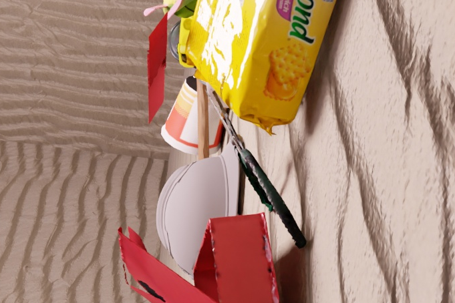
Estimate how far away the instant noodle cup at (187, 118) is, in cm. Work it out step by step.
Endpoints: (195, 78), (165, 141)
Real size ≈ 14.1 cm
Size in pixels = √((195 − 165)² + (141 − 78)²) = 70 px
Focal length ≈ 610 px
Depth = focal length × real size ÷ size in pixels = 610 × 14.1 ÷ 70 = 122.9 cm
